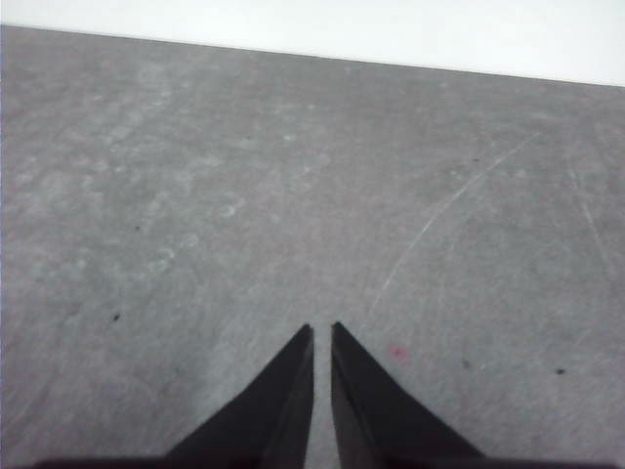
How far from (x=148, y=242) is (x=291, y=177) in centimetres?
13.7

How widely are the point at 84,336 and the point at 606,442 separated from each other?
270mm

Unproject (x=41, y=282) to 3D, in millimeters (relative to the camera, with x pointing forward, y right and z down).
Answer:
(263, -166, 30)

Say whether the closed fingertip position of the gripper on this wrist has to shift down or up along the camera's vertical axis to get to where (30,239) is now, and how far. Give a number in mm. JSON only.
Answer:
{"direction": "up", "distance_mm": 25}

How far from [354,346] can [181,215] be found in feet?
0.83

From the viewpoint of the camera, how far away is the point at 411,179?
1.319 ft

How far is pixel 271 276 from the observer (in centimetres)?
28.6

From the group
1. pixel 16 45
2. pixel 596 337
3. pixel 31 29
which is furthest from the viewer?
pixel 31 29

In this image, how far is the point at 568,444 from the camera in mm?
212

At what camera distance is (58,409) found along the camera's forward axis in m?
0.20

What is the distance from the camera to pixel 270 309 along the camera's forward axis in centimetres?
26.3

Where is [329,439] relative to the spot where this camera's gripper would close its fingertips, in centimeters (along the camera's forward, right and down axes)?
(8.1, 0.3, 6.6)

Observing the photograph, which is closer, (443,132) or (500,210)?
(500,210)

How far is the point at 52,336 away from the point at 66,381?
0.105ft

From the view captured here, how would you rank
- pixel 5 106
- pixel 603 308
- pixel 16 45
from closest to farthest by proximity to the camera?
pixel 603 308
pixel 5 106
pixel 16 45

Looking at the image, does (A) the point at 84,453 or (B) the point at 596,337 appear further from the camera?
(B) the point at 596,337

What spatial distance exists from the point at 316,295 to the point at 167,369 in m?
0.10

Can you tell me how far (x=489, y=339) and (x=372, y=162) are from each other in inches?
8.37

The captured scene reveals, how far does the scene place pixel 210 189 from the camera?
36.0cm

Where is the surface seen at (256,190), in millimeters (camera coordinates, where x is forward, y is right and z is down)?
(365, -53, -36)

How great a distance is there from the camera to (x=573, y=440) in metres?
0.21

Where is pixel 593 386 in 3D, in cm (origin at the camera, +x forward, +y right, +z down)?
(23.9, 14.8, 8.3)

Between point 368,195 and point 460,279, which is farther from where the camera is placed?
point 368,195

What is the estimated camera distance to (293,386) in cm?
8.7

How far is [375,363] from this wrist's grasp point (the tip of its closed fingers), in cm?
2.8

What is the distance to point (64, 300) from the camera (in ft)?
0.83

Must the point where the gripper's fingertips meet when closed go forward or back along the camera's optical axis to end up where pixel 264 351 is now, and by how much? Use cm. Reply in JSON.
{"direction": "forward", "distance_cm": 11.6}
